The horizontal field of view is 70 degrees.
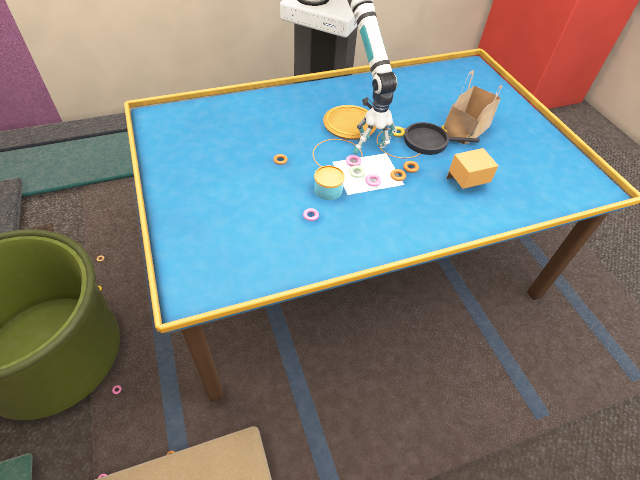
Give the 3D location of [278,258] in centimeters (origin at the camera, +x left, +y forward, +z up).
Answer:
(13.0, 142.4, -5.8)

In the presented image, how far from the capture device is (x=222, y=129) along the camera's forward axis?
1818 mm

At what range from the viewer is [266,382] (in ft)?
6.164

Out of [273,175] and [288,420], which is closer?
[273,175]

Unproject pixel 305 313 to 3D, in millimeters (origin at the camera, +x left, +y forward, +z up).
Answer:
(67, 2093, -339)

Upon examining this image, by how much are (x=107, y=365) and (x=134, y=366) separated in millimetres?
105

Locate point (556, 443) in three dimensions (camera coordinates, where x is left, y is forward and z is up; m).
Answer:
(-0.930, 1.784, -0.800)

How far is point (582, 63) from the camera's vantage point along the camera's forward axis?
9.842 feet

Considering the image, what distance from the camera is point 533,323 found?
211.4cm

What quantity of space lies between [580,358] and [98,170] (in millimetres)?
2652

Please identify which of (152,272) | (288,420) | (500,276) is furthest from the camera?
(500,276)

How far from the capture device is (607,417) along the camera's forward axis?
6.098ft

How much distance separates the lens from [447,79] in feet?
6.986

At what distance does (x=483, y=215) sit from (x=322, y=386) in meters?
0.938

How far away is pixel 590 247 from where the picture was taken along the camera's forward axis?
2.436 meters

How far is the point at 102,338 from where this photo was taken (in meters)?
1.763

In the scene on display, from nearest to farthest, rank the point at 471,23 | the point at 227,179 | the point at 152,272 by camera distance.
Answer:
the point at 152,272 < the point at 227,179 < the point at 471,23

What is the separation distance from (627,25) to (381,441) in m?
3.002

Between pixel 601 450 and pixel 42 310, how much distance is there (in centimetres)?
239.5

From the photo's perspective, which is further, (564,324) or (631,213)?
(631,213)

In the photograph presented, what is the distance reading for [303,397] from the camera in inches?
72.57

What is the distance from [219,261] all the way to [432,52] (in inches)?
109.87

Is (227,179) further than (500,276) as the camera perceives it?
No
